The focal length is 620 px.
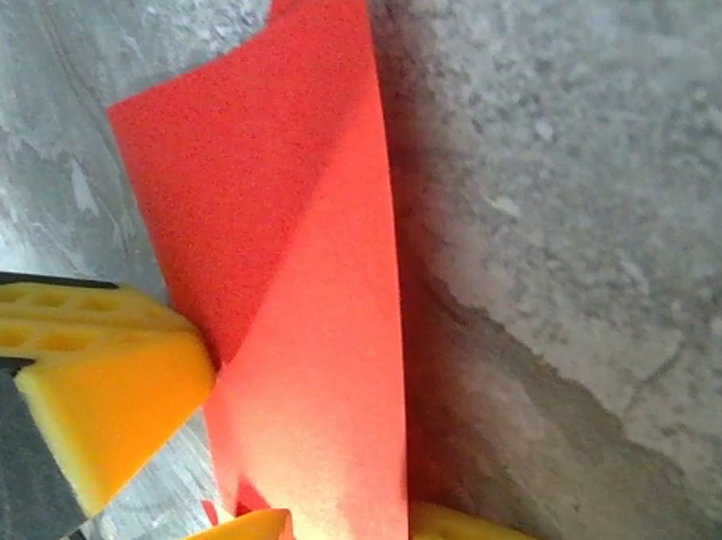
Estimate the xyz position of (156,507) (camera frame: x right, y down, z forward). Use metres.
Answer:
(-0.083, 0.097, 0.243)

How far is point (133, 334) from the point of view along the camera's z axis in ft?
0.431

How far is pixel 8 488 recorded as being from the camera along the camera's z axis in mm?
119

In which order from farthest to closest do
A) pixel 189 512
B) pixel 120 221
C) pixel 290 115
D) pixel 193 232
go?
pixel 189 512
pixel 120 221
pixel 193 232
pixel 290 115

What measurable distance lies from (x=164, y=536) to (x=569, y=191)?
0.245 metres

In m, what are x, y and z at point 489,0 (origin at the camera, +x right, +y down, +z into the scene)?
(0.013, -0.026, 0.062)

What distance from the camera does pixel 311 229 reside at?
9.3 centimetres

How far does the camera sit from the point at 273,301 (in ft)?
0.356

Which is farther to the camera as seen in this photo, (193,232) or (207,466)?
(207,466)

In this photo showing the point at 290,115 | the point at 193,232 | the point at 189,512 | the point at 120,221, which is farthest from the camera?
the point at 189,512

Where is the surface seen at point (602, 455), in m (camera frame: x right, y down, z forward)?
(0.026, 0.020, 0.067)

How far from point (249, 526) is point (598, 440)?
0.150 feet

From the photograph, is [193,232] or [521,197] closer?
[521,197]

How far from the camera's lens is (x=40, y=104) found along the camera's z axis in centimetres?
20.0

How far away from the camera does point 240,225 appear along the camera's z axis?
0.110 m

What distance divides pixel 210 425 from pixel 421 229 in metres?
0.099

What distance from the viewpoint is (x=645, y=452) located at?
6.2 cm

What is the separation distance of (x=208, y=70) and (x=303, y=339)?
4.8cm

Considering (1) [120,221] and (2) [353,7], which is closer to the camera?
(2) [353,7]

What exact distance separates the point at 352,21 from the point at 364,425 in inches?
2.33

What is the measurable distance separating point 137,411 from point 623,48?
0.112 meters

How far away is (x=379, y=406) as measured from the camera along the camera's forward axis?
9.3 cm

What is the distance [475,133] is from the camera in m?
0.068
